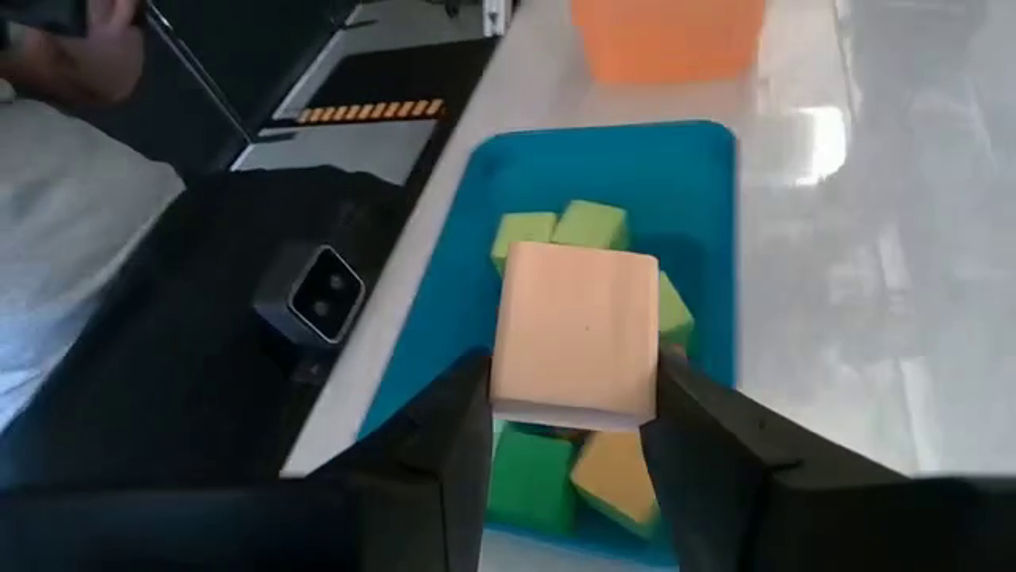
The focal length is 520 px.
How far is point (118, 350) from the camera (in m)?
0.436
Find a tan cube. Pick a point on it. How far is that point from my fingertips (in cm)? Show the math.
Where the fingertips would meet: at (556, 371), depth ≈ 10.9 cm
Tan cube: at (577, 347), depth ≈ 9.5 cm
Ahead = object depth - fingertip depth = 9.5 - 10.9 = -1.4 cm
Right of the fingertips ≈ 0.3 cm
Down from the fingertips ≈ -0.7 cm
Distance = √(ahead² + right² + down²) = √((-1.4)² + 0.3² + (-0.7)²) = 1.6 cm
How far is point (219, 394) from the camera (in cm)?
35.5
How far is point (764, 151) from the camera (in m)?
0.304
